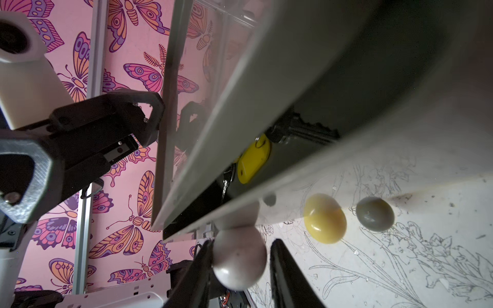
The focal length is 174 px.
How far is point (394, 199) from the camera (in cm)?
17.8
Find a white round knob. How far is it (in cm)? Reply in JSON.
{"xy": [239, 256], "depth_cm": 7.7}
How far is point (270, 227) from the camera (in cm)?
34.2
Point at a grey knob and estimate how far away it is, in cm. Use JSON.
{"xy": [374, 213], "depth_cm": 15.6}
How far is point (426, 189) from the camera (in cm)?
15.8
